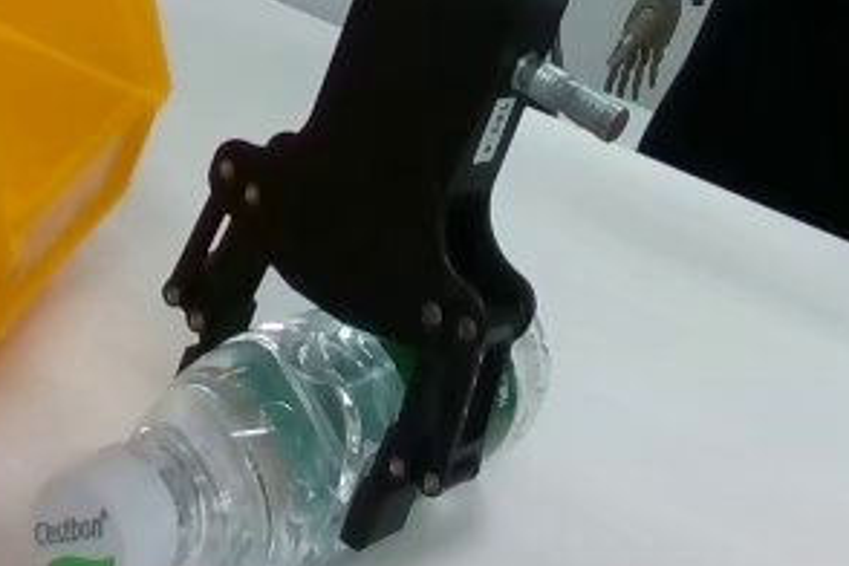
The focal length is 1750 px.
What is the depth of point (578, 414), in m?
0.596
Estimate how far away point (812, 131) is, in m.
1.047
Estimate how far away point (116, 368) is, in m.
0.516
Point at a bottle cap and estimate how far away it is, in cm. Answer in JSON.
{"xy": [108, 535], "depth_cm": 39.2}
